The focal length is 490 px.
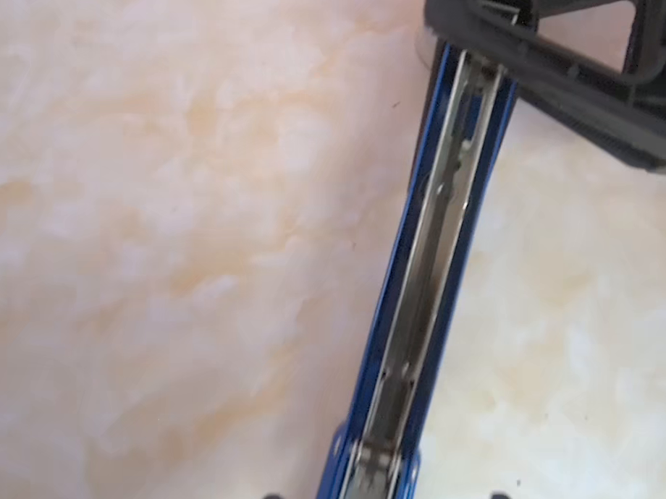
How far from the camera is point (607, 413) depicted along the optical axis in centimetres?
18.2

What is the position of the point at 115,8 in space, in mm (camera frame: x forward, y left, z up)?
(220, 92, 97)

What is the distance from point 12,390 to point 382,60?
186mm

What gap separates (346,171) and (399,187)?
2.3 centimetres

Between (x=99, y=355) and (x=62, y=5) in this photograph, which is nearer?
(x=99, y=355)

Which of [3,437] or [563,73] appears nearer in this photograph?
[563,73]

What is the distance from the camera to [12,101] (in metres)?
0.21

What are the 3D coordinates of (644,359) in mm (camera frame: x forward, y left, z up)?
(187, -128, -42)

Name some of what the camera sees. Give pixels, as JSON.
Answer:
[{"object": "opened blue stapler", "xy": [428, 262]}]

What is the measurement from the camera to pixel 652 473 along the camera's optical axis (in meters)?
0.18

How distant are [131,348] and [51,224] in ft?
0.18

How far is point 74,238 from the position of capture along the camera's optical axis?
0.20m

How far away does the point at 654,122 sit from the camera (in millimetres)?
104

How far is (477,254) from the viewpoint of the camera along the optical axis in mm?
196

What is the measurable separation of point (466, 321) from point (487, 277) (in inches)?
0.76

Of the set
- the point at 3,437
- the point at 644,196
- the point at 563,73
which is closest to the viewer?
the point at 563,73

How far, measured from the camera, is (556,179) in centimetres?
20.3

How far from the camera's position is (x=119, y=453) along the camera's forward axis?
0.18 m
